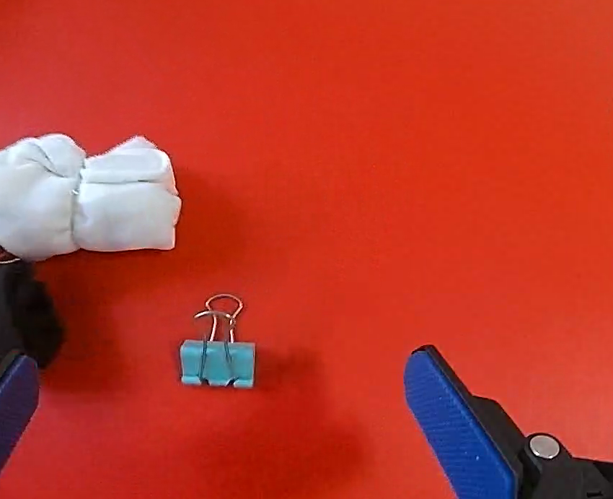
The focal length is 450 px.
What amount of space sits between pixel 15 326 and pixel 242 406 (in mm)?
84

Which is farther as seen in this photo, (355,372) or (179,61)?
(179,61)

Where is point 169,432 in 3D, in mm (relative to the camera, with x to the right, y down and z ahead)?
(-47, 67, 146)

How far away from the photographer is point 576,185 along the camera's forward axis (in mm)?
189

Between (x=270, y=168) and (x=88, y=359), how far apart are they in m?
0.105

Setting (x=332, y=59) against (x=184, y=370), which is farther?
(x=332, y=59)

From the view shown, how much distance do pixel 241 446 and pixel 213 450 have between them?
10 millimetres

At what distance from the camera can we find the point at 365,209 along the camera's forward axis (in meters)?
0.177

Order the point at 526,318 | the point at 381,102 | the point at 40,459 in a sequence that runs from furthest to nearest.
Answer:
the point at 381,102
the point at 526,318
the point at 40,459

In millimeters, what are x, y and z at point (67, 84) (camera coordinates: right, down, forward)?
(-117, -83, 189)

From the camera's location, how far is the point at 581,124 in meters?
0.201

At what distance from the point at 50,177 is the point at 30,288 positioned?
0.039 m

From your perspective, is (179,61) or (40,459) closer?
(40,459)

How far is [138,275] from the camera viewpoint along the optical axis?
0.535ft

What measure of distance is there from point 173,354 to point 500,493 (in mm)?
122

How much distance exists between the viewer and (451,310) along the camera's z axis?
0.167m

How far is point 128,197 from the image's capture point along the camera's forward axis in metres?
0.139

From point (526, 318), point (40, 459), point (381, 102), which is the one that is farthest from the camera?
point (381, 102)

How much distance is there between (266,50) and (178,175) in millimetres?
78

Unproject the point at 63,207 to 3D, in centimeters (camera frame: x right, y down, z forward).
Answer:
(-8.0, -1.4, 13.2)

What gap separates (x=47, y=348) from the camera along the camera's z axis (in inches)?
5.18

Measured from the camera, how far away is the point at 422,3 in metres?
0.218

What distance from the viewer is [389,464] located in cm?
14.8
